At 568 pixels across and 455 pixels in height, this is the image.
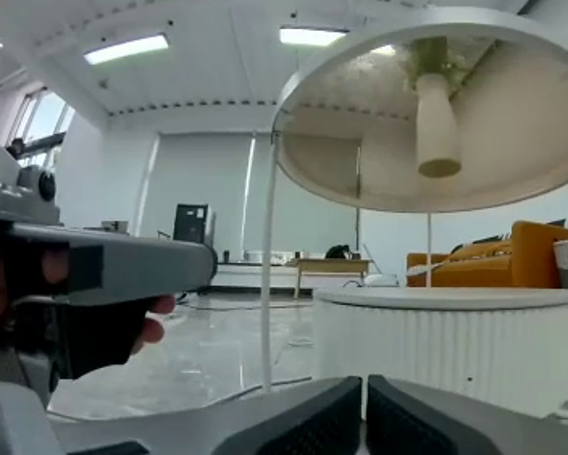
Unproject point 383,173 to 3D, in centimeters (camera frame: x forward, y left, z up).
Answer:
(47.3, -19.6, 11.6)

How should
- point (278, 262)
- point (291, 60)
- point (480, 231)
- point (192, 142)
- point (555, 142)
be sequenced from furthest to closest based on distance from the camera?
point (192, 142)
point (278, 262)
point (291, 60)
point (480, 231)
point (555, 142)

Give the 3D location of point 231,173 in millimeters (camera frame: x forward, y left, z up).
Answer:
(4003, 828, 838)

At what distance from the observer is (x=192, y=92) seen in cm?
372.0

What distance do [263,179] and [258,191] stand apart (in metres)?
0.192

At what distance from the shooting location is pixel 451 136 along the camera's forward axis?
12.27 inches

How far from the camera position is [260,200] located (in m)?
3.854

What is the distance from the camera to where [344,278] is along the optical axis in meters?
3.278

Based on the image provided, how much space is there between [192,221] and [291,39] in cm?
219.1

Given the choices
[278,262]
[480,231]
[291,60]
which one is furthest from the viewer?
[278,262]

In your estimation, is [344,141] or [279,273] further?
[279,273]

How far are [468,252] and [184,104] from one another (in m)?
4.564

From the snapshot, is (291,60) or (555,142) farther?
(291,60)

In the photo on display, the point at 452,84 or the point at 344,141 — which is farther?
the point at 344,141

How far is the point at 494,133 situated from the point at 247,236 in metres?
3.622

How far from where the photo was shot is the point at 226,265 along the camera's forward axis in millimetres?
3499

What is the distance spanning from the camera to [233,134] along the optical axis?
414.1 cm

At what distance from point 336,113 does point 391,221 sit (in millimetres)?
3364

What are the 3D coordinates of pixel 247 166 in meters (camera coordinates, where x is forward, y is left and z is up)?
(3.990, 0.581, 0.939)

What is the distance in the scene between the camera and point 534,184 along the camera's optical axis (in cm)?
33.5

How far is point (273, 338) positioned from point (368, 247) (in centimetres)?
287.5

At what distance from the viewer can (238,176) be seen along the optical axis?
3.977 meters

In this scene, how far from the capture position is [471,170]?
15.16 inches
